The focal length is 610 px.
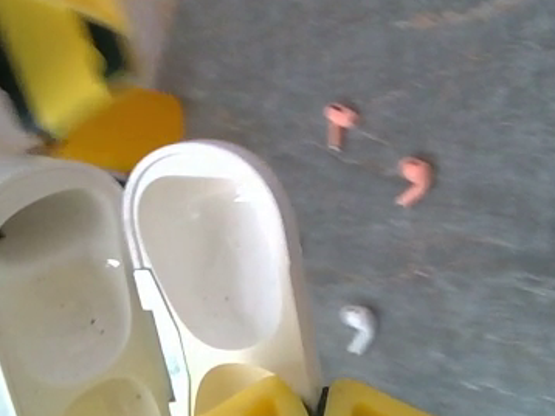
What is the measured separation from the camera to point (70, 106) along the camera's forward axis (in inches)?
7.66

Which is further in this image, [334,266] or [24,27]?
[334,266]

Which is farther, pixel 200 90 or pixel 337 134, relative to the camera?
pixel 200 90

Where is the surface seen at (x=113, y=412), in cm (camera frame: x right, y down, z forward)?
(-2.8, 3.5, 10.9)

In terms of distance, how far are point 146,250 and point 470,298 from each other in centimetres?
28.0

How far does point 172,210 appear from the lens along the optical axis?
3.65 inches

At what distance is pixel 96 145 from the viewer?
596 mm

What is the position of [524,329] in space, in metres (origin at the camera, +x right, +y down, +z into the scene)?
(0.130, 0.064, 0.311)

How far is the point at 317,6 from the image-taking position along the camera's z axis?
0.482m

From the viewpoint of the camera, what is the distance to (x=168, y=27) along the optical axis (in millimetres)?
702

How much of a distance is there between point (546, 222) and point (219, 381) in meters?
0.259

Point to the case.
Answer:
[117, 283]

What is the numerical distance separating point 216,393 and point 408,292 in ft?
0.968

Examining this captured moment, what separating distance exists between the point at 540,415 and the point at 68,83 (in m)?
0.267

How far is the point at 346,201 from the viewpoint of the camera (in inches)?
16.92

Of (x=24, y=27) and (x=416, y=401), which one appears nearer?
(x=24, y=27)

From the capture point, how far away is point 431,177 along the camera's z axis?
371 millimetres

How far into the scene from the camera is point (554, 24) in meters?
0.314
